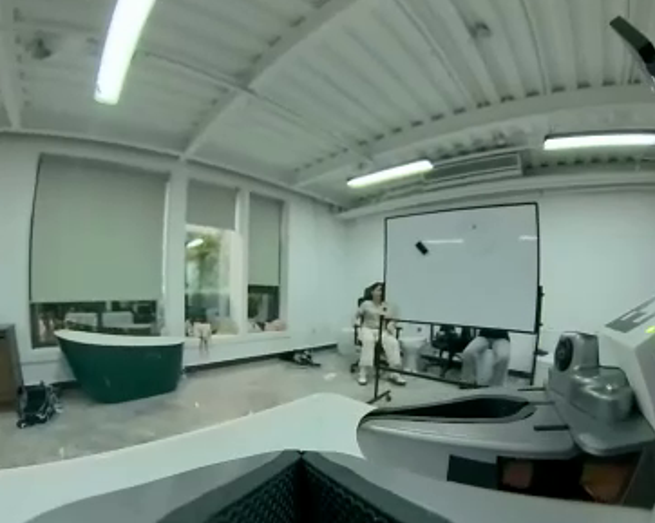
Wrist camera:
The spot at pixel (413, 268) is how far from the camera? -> 2.242 m.
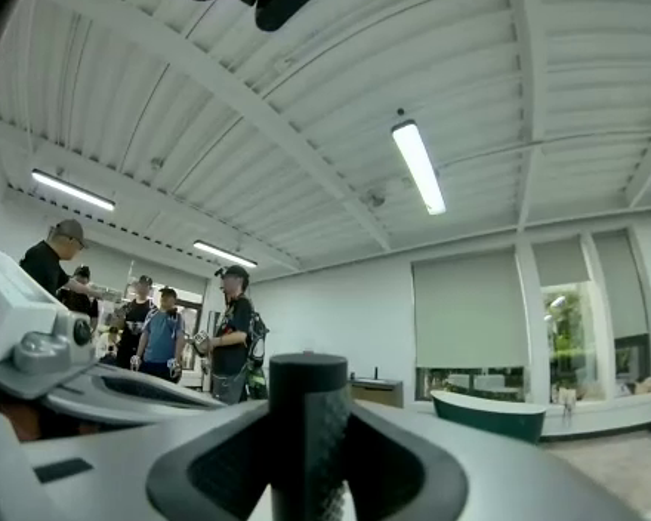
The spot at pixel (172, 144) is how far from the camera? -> 1.837 m.
